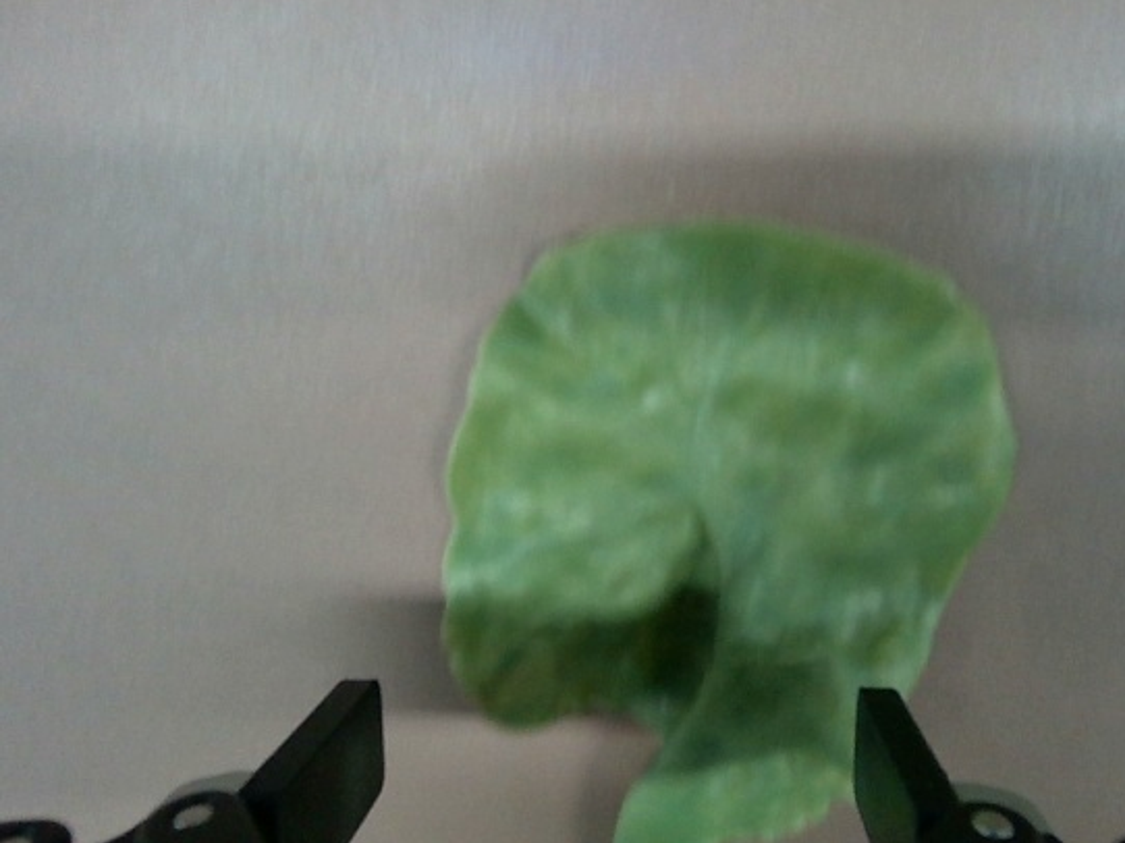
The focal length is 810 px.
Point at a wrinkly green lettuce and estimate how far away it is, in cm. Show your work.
Location: (727, 478)
Edge pixels: (453, 438), (925, 665)
Apparent size = √((925 - 453)² + (665 - 438)²) = 524 px
True size ≈ 10.5 cm
Depth = focal length × true size / apparent size = 810 × 10.5 / 524 = 16.2 cm
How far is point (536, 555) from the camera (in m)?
0.159
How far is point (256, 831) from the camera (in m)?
0.101
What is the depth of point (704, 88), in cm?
13.7
